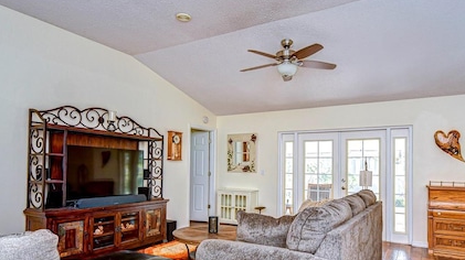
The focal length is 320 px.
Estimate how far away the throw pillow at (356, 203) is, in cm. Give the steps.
Edges: (348, 195), (358, 213)
Physical span ~ 18.1 cm
Apparent span = sqrt((358 - 348)**2 + (213 - 195)**2) = 21 px
Depth = focal length * physical span / apparent span = 320 * 18.1 / 21 = 275.8 cm
